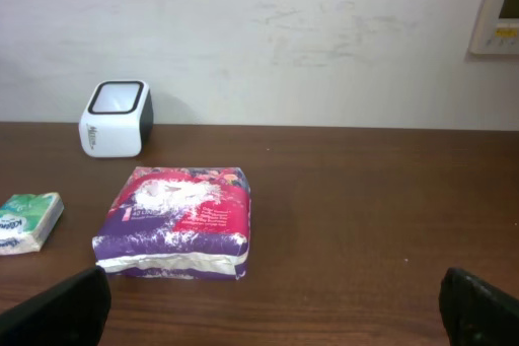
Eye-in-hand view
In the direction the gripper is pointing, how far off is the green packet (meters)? Ignoring sideways offset, the green packet is ahead of the fingertips along the tool axis by 0.192 m.
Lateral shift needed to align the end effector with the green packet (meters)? Laterally, the green packet lies away from the gripper tips by 0.254 m to the left.
